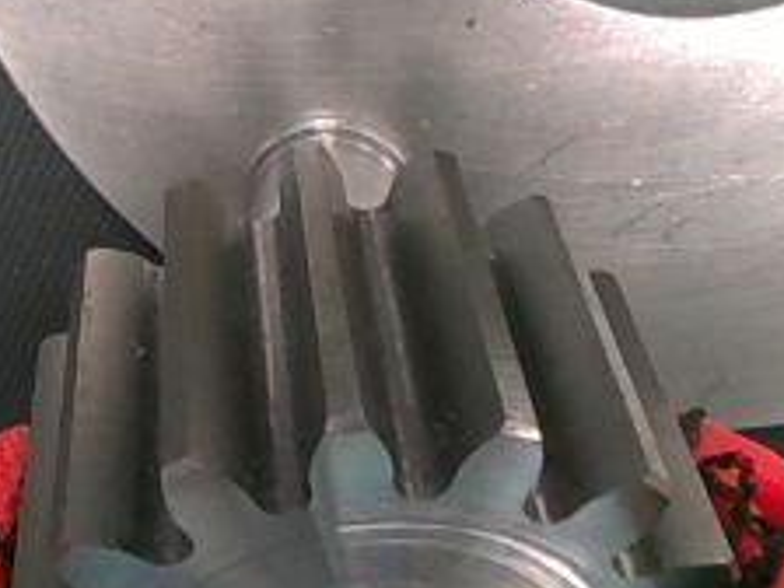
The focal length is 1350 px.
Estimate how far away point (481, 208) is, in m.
0.126
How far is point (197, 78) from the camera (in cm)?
12.3
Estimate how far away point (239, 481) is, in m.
0.072
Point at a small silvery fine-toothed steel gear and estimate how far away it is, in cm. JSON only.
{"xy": [369, 561], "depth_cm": 7.4}
